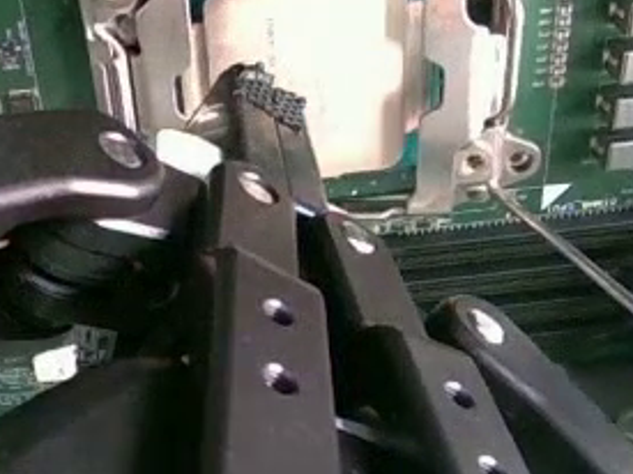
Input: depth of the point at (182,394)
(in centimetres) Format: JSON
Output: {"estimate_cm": 8.8}
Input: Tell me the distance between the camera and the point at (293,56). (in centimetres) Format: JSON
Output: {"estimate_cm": 17.5}
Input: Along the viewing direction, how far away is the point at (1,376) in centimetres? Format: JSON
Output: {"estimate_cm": 21.9}
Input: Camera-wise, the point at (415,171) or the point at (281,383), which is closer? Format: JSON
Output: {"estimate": "point at (281,383)"}
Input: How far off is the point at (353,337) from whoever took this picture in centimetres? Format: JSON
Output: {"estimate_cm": 11.0}
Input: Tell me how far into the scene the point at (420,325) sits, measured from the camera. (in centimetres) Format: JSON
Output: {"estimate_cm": 11.9}
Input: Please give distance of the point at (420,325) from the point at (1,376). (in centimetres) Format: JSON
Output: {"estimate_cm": 13.6}
